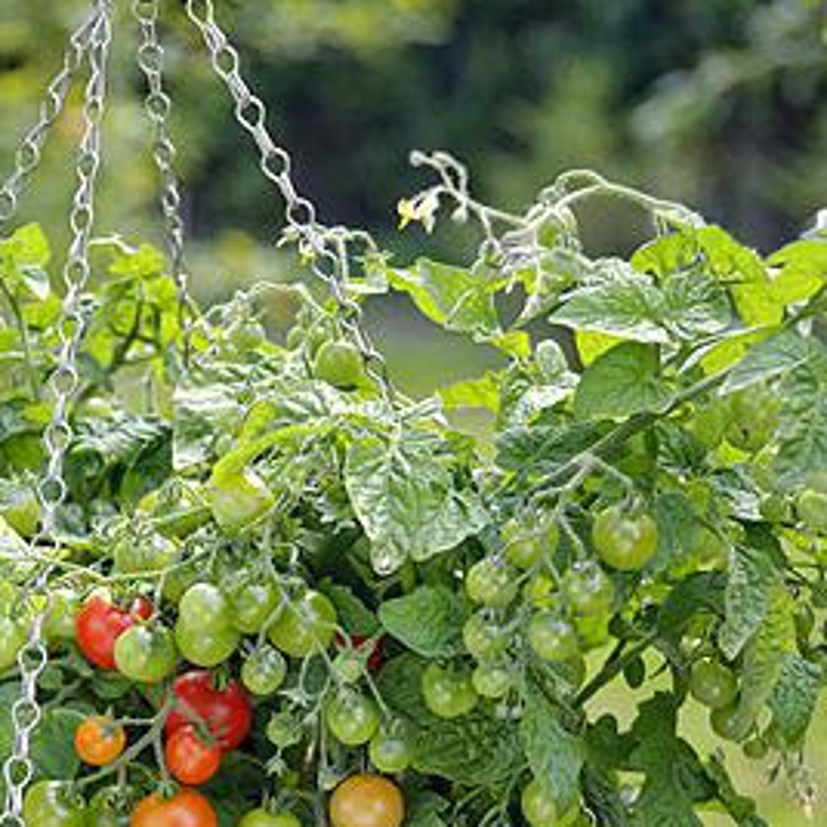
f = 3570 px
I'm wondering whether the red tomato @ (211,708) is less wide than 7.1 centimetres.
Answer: yes
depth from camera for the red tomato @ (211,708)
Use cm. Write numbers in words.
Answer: one hundred eighteen centimetres
